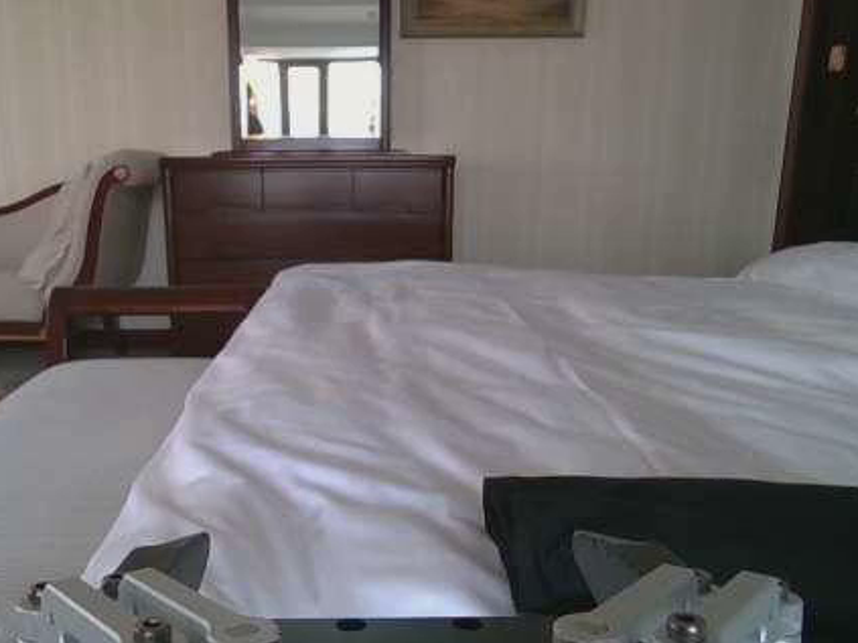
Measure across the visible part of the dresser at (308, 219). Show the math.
Physical size ≈ 113.4 cm
Endpoints: (167, 219), (451, 219)
Size in the image = 451 - 167 = 284 px
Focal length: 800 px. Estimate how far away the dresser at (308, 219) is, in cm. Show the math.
Distance = focal length * physical size / size in the image = 800 * 113.4 / 284 = 319.4 cm
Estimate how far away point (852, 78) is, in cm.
341.0
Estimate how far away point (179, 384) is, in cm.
150.5
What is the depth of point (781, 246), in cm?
361.8
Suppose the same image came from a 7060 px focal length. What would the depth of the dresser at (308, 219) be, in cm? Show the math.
Distance = focal length * physical size / size in the image = 7060 * 113.4 / 284 = 2819.0 cm
